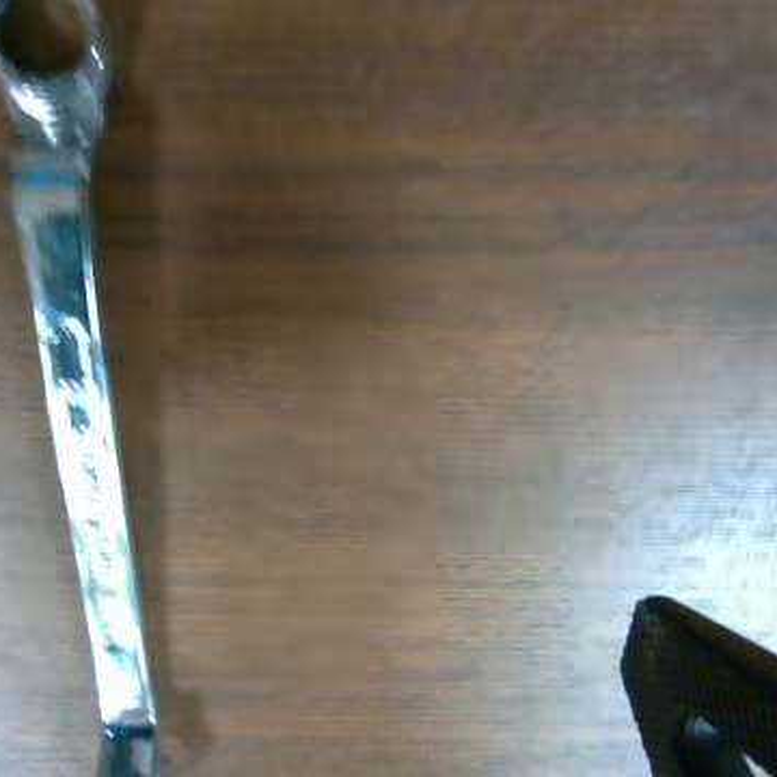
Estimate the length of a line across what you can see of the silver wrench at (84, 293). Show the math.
Actual span: about 13.1 cm
Edge pixels: (46, 60), (156, 726)
Apparent span = sqrt((156 - 46)^2 + (726 - 60)^2) = 675 px
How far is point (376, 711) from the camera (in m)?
0.153
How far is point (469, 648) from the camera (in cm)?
14.8
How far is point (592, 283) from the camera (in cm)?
12.2
